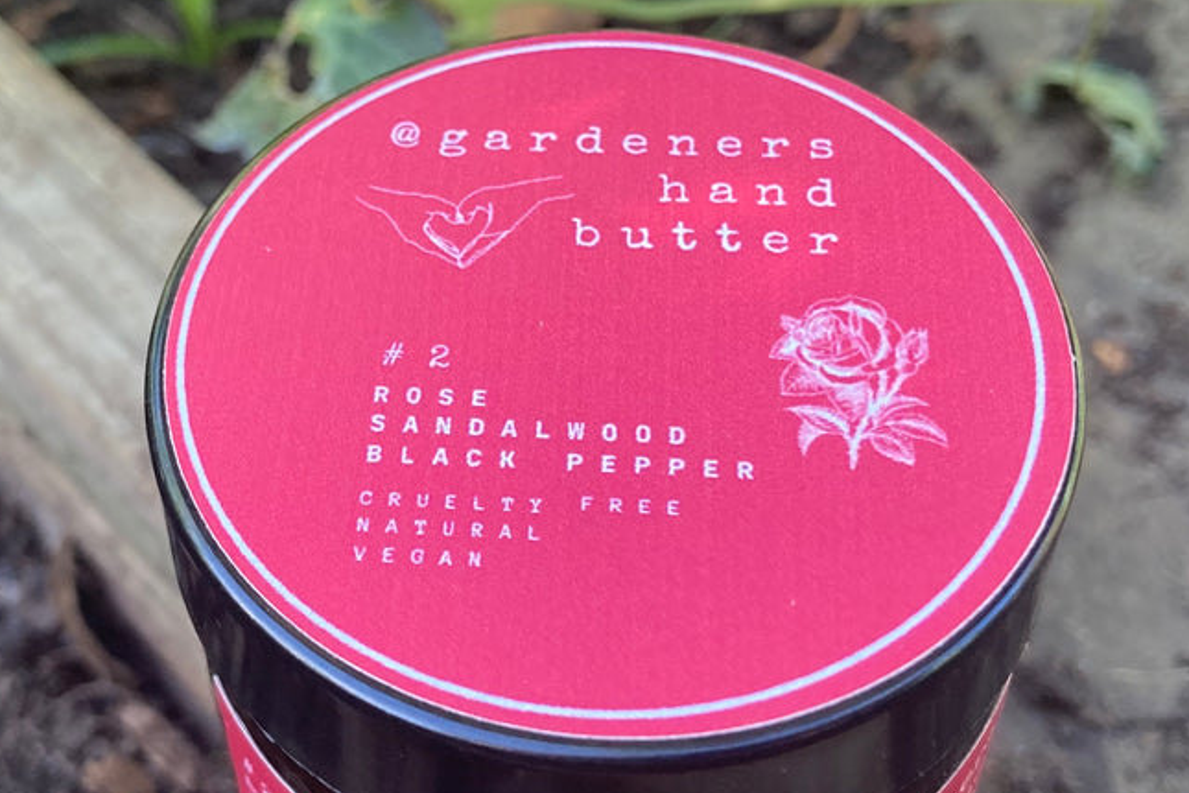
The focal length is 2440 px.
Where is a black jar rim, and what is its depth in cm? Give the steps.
Position in the image: (590, 777)
Opposite edges: (214, 672), (959, 760)
Size in pixels = √((959 - 214)² + (760 - 672)²) = 750 px
Real size ≈ 5.0 cm
Depth = focal length × real size / size in pixels = 2440 × 5.0 / 750 = 16.3 cm
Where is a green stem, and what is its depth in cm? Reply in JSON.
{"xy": [614, 0], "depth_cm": 26.7}
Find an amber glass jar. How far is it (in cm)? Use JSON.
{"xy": [607, 556], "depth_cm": 16.4}
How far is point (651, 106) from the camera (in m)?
0.188
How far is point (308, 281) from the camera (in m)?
0.178
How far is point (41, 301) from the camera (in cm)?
23.7
